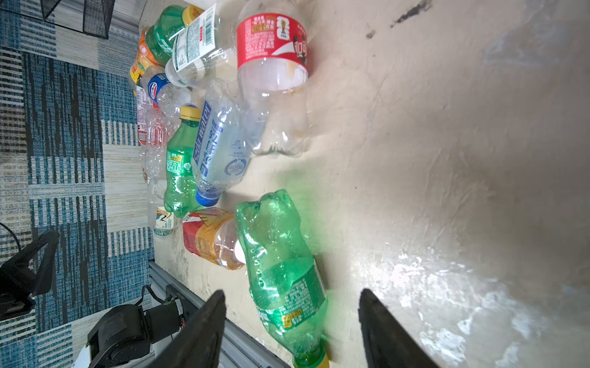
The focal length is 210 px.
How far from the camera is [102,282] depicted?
0.614 metres

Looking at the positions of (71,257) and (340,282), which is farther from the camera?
(71,257)

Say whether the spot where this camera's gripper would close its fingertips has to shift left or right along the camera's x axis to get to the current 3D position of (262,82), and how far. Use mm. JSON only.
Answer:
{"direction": "left", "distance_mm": 22}

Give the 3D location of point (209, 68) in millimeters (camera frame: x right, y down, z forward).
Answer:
(-89, -116, 226)

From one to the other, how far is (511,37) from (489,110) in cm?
3.4

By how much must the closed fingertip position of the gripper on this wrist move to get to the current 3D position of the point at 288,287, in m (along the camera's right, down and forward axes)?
(-0.001, 0.026, 0.067)

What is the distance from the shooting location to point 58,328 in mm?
550

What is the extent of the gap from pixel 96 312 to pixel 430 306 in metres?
0.853

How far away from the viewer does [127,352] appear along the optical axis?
14.09 inches

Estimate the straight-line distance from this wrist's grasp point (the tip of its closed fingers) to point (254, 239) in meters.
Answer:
0.076

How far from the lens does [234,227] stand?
0.767ft

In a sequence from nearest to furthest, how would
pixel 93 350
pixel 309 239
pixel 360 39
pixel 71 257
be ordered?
pixel 360 39, pixel 309 239, pixel 93 350, pixel 71 257

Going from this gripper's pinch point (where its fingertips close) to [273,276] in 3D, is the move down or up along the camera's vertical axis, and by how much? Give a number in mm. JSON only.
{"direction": "down", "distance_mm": 19}

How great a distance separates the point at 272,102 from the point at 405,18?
10.5cm

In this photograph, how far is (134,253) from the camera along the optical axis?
0.669 m

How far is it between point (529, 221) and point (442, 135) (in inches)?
2.27

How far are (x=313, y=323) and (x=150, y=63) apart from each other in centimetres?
49.7

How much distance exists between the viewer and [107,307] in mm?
619

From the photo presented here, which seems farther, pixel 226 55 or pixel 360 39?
pixel 226 55

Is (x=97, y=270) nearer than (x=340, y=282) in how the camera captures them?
No

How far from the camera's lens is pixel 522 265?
10.7 centimetres

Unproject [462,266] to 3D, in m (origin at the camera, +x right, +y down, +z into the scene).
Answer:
(0.102, 0.047, 0.124)

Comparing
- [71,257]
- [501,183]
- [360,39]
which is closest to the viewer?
[501,183]

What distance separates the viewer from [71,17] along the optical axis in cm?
56.0

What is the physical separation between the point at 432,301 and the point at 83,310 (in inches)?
33.65

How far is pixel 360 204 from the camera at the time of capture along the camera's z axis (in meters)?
0.166

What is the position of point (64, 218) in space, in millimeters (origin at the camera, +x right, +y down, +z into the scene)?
(-619, 93, 565)
